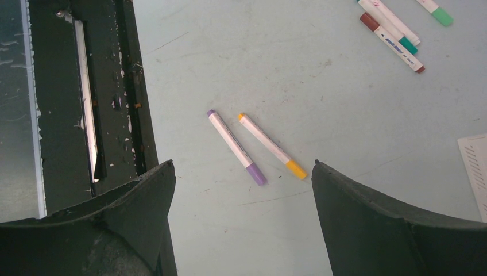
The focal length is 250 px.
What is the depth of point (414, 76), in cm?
36.9
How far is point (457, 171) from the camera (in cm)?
35.1
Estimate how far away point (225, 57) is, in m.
0.360
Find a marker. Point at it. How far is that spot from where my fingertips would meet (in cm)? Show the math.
Where the fingertips would meet: at (242, 166), depth: about 14.9 cm
Marker: at (246, 121), depth: about 33.8 cm
Ahead = object depth - fingertip depth = 33.8 - 14.9 = 18.9 cm
Right of the fingertips: about 0.2 cm
Down from the fingertips: about -4.0 cm
Total distance = sqrt(ahead^2 + right^2 + down^2) = sqrt(18.9^2 + 0.2^2 + (-4.0)^2) = 19.3 cm
